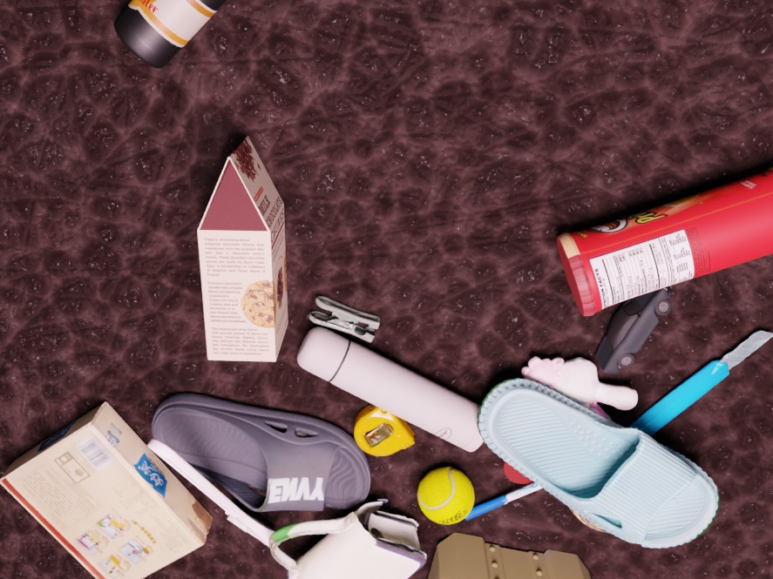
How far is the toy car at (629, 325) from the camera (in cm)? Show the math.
Opposite edges: (667, 287), (605, 372)
Actual size parallel to the image plane ≈ 11.0 cm
Size in the image = √((667 - 605)² + (372 - 287)²) = 105 px
Focal length ≈ 800 px
Distance from the camera = focal length × actual size / size in the image = 800 × 11.0 / 105 = 83.8 cm
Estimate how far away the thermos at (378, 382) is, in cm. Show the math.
Opposite edges: (299, 347), (482, 438)
Actual size parallel to the image plane ≈ 22.5 cm
Size in the image = √((482 - 299)² + (438 - 347)²) = 204 px
Distance from the camera = focal length × actual size / size in the image = 800 × 22.5 / 204 = 88.2 cm
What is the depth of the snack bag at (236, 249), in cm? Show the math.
Opposite edges: (245, 136), (252, 362)
Actual size parallel to the image plane ≈ 22.7 cm
Size in the image = √((252 - 245)² + (362 - 136)²) = 226 px
Distance from the camera = focal length × actual size / size in the image = 800 × 22.7 / 226 = 80.4 cm
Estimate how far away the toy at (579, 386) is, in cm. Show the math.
Opposite edges: (531, 357), (636, 404)
Actual size parallel to the image plane ≈ 12.6 cm
Size in the image = √((636 - 531)² + (404 - 357)²) = 115 px
Distance from the camera = focal length × actual size / size in the image = 800 × 12.6 / 115 = 87.7 cm
